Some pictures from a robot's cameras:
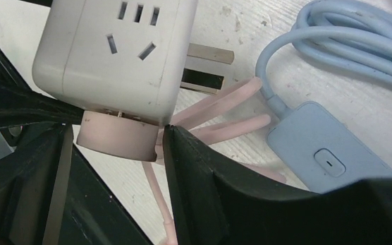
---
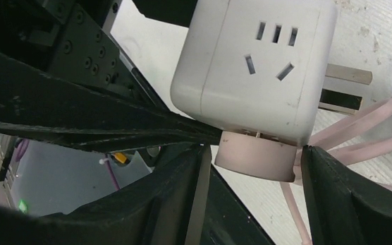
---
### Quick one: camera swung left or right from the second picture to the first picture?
right

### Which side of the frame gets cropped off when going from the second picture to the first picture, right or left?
left

